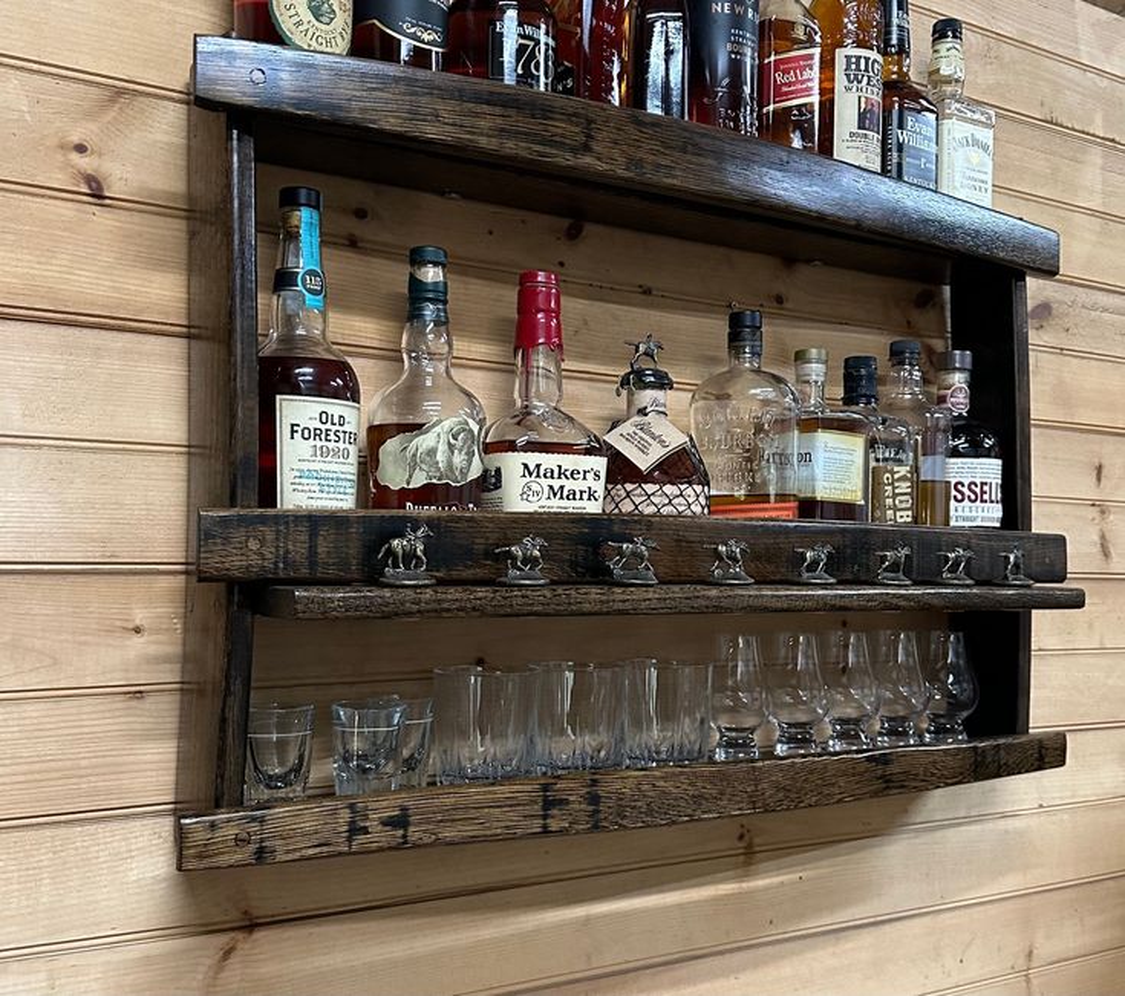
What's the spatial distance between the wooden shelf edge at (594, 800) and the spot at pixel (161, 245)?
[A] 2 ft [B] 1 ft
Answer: A
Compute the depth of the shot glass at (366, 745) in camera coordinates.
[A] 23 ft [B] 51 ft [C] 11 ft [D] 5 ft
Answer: D
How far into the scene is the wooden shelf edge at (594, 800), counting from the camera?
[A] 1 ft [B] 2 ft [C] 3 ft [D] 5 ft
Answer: D
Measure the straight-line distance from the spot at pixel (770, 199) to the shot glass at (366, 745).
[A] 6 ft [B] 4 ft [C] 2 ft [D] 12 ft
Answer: C
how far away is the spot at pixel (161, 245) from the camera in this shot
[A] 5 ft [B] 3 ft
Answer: A
